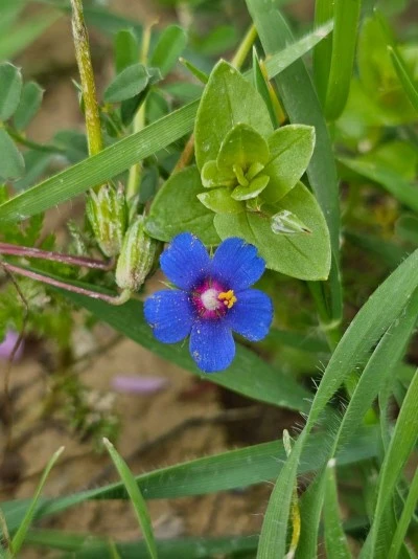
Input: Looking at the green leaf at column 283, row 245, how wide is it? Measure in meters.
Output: 0.008 m
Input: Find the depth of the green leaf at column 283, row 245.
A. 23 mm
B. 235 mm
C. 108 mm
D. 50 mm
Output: C
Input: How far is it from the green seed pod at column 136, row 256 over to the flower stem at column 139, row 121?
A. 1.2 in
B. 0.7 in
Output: B
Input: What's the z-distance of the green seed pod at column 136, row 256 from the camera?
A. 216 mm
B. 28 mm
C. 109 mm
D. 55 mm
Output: C
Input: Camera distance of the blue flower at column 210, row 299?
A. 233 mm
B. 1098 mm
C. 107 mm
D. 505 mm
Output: C
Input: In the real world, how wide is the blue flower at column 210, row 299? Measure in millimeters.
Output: 12 mm
